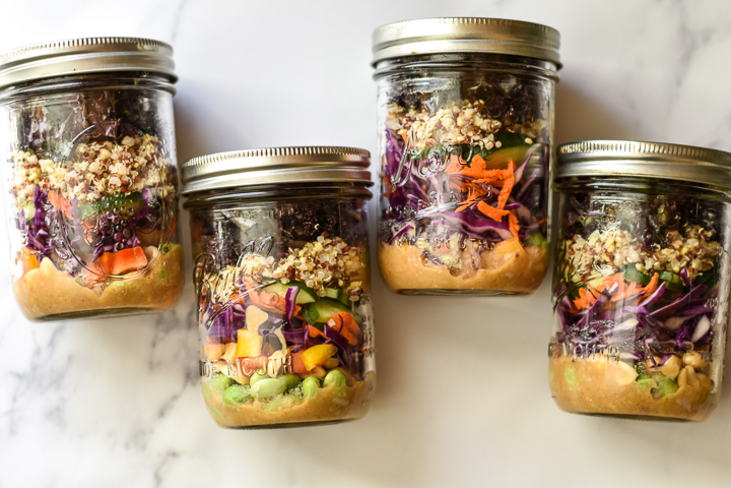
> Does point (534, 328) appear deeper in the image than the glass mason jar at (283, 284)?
yes
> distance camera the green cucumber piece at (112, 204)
49.0 cm
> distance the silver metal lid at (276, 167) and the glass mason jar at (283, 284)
5.4 cm
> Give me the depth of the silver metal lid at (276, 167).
48.6 cm
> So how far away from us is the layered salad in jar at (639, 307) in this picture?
48.5 cm
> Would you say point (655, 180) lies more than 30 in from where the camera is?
no
